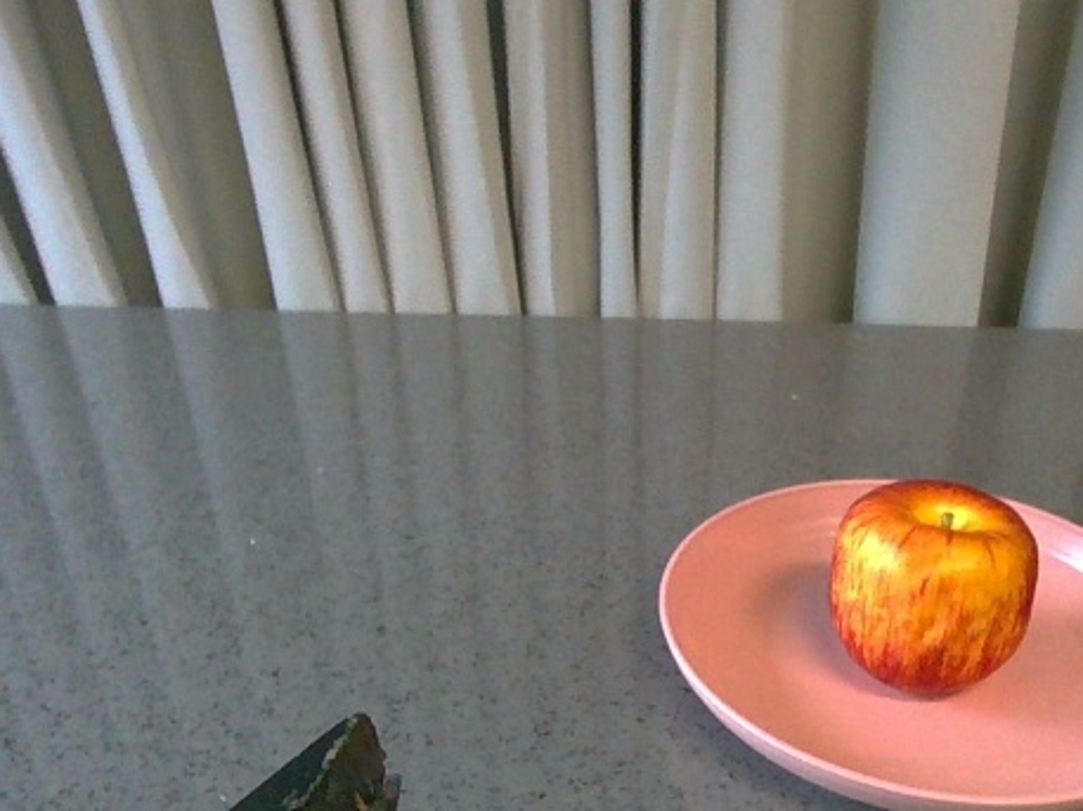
### Looking at this photo, what's the depth of the plate?
360 mm

### Tell me if the apple would slide into a 100 mm opening without touching the sides. Answer yes or no.
yes

### Could you work out the distance between the plate at (750, 634) and the apple at (937, 589)?
85 mm

